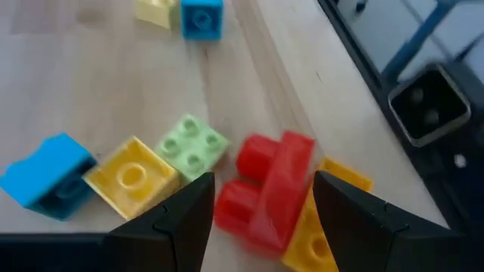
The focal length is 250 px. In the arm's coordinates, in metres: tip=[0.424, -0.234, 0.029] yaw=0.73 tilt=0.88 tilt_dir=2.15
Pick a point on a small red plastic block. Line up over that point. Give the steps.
Small red plastic block: at (259, 146)
Where the gripper would land: (260, 190)
Error right in the image ≈ 0.002 m
Error up in the image ≈ 0.026 m
Image right, in the arm's axes = (cos(yaw), sin(yaw)) = (cos(0.73), sin(0.73)) = (0.745, 0.667)
Image up, in the arm's axes = (-sin(yaw), cos(yaw)) = (-0.667, 0.745)
Move = error right * image right + error up * image up = 0.002 * (0.745, 0.667) + 0.026 * (-0.667, 0.745) = (-0.016, 0.021) m
New position = tip + move = (0.424, -0.234) + (-0.016, 0.021) = (0.408, -0.213) m
Distance to move = sqrt((-0.016)^2 + 0.021^2) = 0.026 m
Lined up before the move (within 0.02 m)? 0.026 >= 0.02, so no
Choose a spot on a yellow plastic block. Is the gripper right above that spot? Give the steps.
Yellow plastic block: at (133, 180)
Where the gripper would land: (260, 190)
Error right in the image ≈ -0.063 m
Error up in the image ≈ 0.004 m
Image right, in the arm's axes = (cos(yaw), sin(yaw)) = (cos(0.73), sin(0.73)) = (0.745, 0.667)
Image up, in the arm's axes = (-sin(yaw), cos(yaw)) = (-0.667, 0.745)
Move = error right * image right + error up * image up = -0.063 * (0.745, 0.667) + 0.004 * (-0.667, 0.745) = (-0.050, -0.039) m
New position = tip + move = (0.424, -0.234) + (-0.050, -0.039) = (0.374, -0.273) m
Distance to move = sqrt((-0.050)^2 + (-0.039)^2) = 0.063 m
Lined up (within 0.02 m)? 0.063 >= 0.02, so no
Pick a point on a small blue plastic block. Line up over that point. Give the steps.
Small blue plastic block: at (41, 180)
Where the gripper would land: (260, 190)
Error right in the image ≈ -0.097 m
Error up in the image ≈ -0.002 m
Image right, in the arm's axes = (cos(yaw), sin(yaw)) = (cos(0.73), sin(0.73)) = (0.745, 0.667)
Image up, in the arm's axes = (-sin(yaw), cos(yaw)) = (-0.667, 0.745)
Move = error right * image right + error up * image up = -0.097 * (0.745, 0.667) + (-0.002) * (-0.667, 0.745) = (-0.071, -0.066) m
New position = tip + move = (0.424, -0.234) + (-0.071, -0.066) = (0.353, -0.300) m
Distance to move = sqrt((-0.071)^2 + (-0.066)^2) = 0.097 m
Lined up before the move (within 0.02 m)? 0.097 >= 0.02, so no
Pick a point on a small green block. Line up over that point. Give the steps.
Small green block: at (192, 147)
Where the gripper would land: (260, 190)
Error right in the image ≈ -0.035 m
Error up in the image ≈ 0.025 m
Image right, in the arm's axes = (cos(yaw), sin(yaw)) = (cos(0.73), sin(0.73)) = (0.745, 0.667)
Image up, in the arm's axes = (-sin(yaw), cos(yaw)) = (-0.667, 0.745)
Move = error right * image right + error up * image up = -0.035 * (0.745, 0.667) + 0.025 * (-0.667, 0.745) = (-0.043, -0.005) m
New position = tip + move = (0.424, -0.234) + (-0.043, -0.005) = (0.381, -0.239) m
Distance to move = sqrt((-0.043)^2 + (-0.005)^2) = 0.043 m
Lined up before the move (within 0.02 m)? 0.043 >= 0.02, so no
